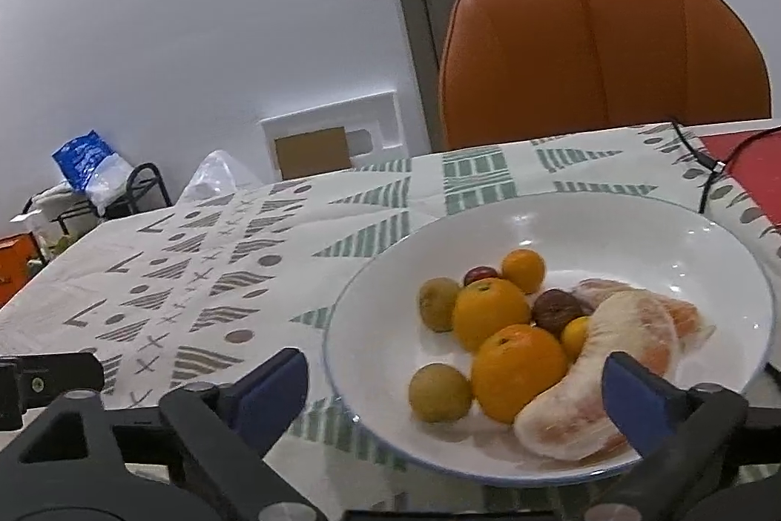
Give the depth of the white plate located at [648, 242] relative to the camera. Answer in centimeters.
29.0cm
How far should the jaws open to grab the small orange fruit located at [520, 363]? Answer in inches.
1.6in
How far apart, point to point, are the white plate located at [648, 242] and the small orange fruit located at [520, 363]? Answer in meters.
0.120m
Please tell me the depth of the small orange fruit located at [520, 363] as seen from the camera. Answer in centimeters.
21.4cm
